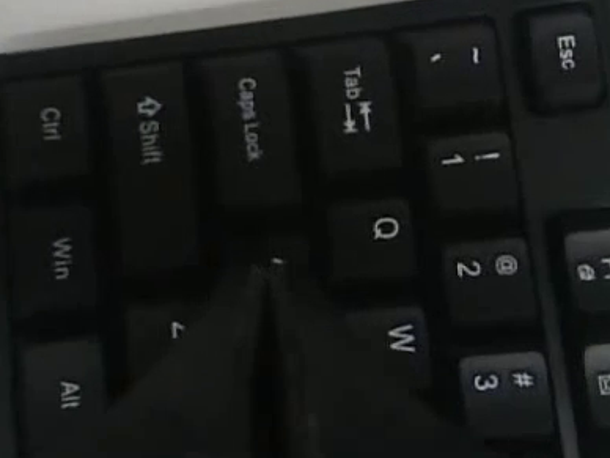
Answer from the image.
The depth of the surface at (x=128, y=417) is 73 millimetres.
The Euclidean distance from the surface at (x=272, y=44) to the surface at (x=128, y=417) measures 86 millimetres.
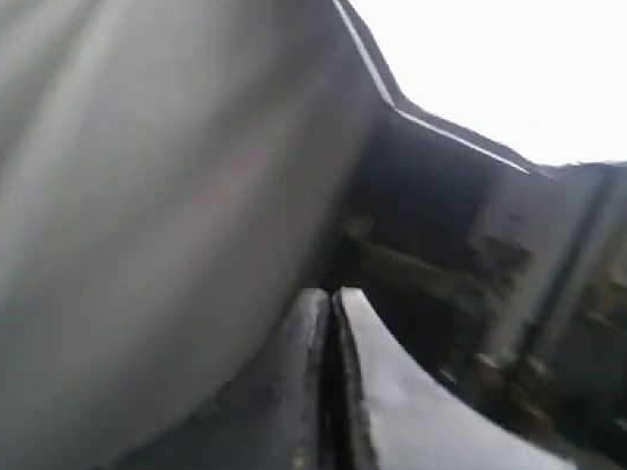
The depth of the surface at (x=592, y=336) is 3602 millimetres.
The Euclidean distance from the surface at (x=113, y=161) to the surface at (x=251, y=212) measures 268 millimetres.
